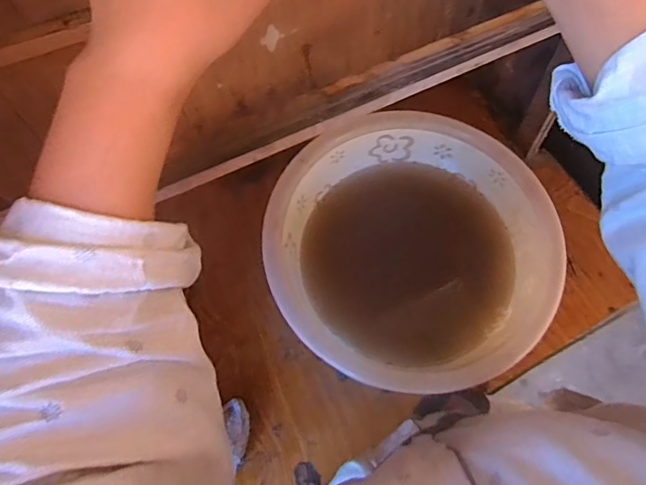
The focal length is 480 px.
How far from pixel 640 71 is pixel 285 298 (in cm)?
45.7

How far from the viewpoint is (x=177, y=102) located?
0.235 metres

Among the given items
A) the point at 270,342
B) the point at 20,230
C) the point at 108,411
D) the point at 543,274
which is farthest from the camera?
the point at 270,342

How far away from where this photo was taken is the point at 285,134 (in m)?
0.448

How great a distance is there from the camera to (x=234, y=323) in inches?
28.86

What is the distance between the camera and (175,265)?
272mm

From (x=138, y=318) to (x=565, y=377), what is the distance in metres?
1.666

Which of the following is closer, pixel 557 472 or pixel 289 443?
pixel 557 472

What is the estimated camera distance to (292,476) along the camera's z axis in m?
0.643

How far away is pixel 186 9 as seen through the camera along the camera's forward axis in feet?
0.725

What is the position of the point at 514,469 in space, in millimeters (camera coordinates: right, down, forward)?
(97, 111, 255)

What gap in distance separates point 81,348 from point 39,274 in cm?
3.9

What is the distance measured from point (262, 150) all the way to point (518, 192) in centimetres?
39.0

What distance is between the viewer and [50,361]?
0.783 feet

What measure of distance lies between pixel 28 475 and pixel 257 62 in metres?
0.588

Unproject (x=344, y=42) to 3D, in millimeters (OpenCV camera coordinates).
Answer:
(36, -329, 752)

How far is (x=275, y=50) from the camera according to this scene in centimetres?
69.0

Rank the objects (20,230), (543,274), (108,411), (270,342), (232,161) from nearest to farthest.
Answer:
(20,230), (108,411), (232,161), (543,274), (270,342)

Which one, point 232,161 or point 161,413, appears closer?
point 161,413

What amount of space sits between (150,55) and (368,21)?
0.592 meters

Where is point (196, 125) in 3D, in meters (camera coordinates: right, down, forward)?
(-0.197, -0.190, 0.767)

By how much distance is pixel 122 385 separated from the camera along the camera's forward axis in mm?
259

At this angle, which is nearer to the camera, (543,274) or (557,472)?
(557,472)
